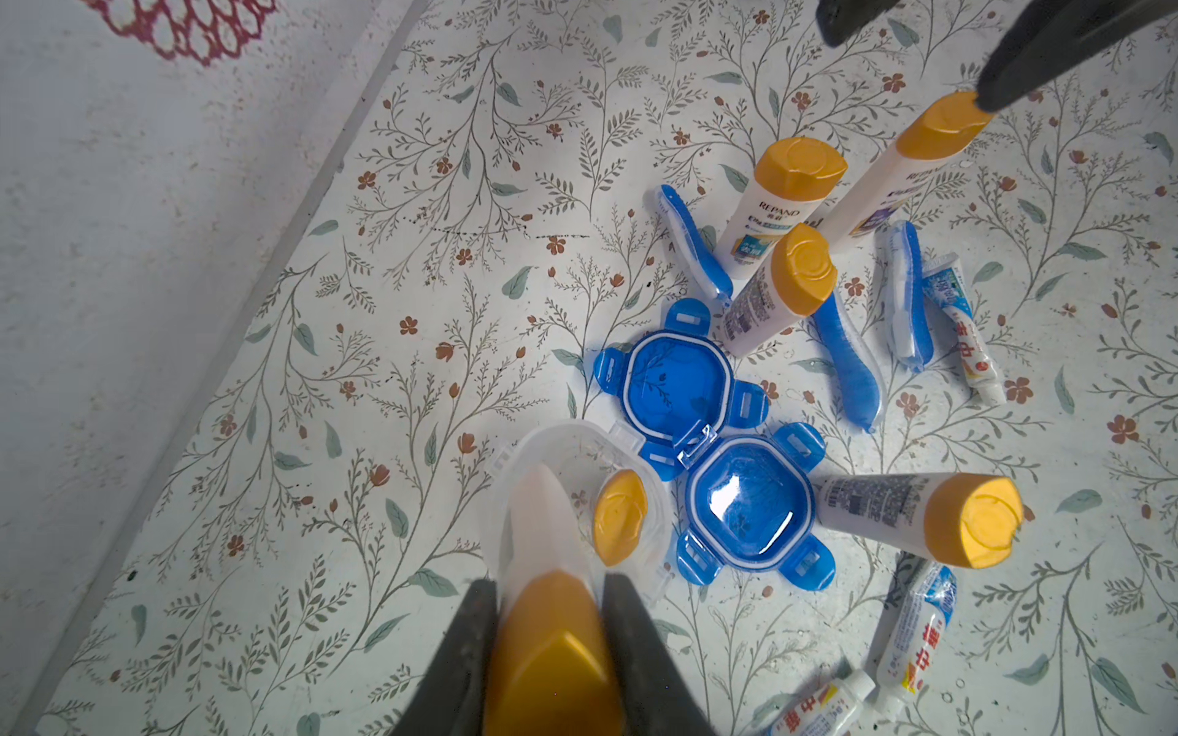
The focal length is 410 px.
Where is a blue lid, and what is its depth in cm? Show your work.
Location: (750, 494)
Edge pixels: (685, 500), (814, 506)
Size in the image = √((814 - 685)² + (506 - 500)²) = 129 px
Actual size ≈ 8.6 cm
Depth = focal length · actual size / size in the image = 410 · 8.6 / 129 = 27.3 cm
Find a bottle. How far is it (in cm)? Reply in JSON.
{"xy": [799, 172], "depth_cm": 22.1}
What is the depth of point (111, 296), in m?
0.28
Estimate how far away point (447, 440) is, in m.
0.33
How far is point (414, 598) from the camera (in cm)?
30.5
